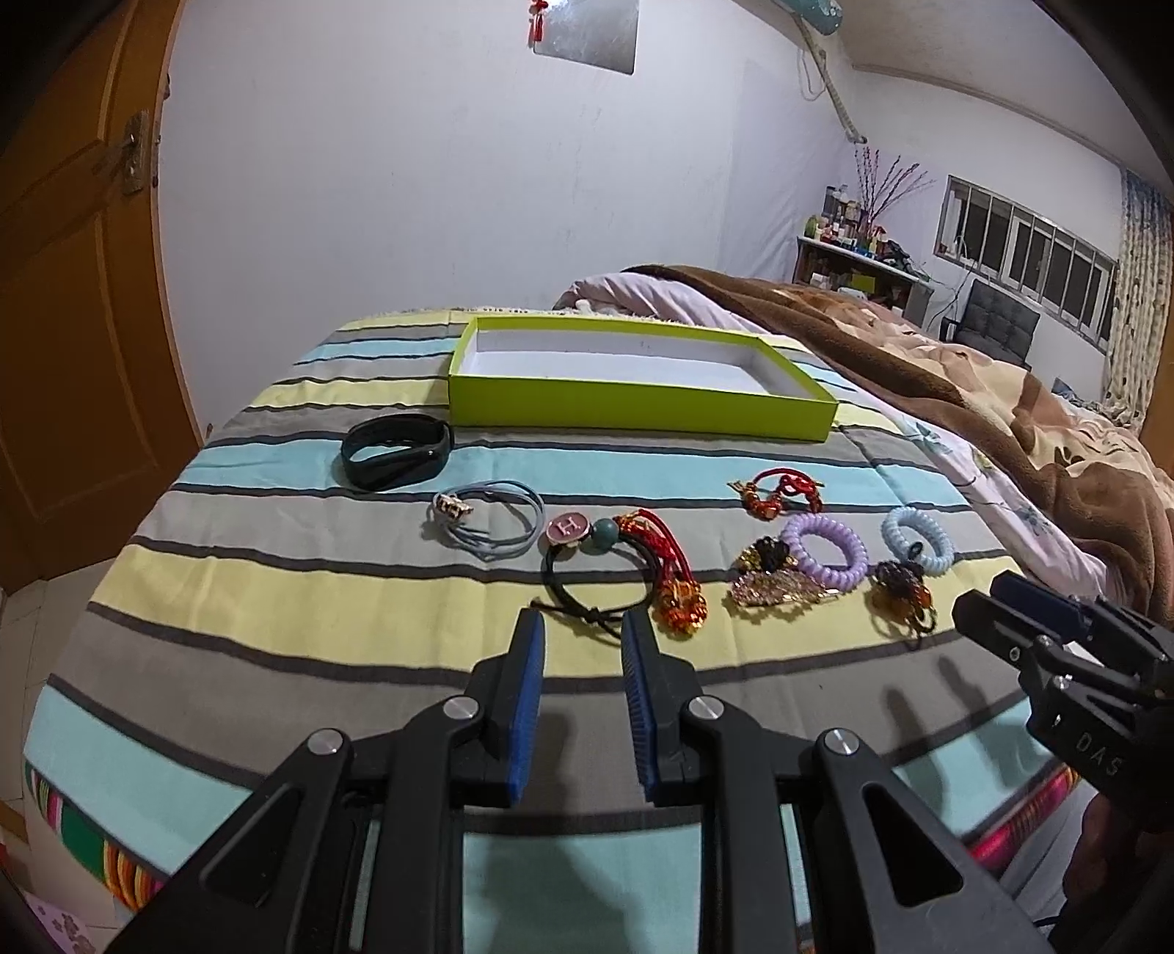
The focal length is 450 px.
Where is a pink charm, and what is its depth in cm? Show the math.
Position in the image: (569, 528)
Edges: (546, 535), (588, 521)
Size in the image = √((588 - 546)² + (535 - 521)²) = 44 px
True size ≈ 2.0 cm
Distance from the camera = focal length × true size / size in the image = 450 × 2.0 / 44 = 20.5 cm
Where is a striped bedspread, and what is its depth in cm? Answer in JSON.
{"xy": [275, 604], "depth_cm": 15.6}
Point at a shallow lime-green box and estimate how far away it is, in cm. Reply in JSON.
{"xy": [703, 395], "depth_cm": 27.8}
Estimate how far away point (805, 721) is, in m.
0.136
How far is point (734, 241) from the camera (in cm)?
172.6
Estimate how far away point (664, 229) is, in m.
1.499
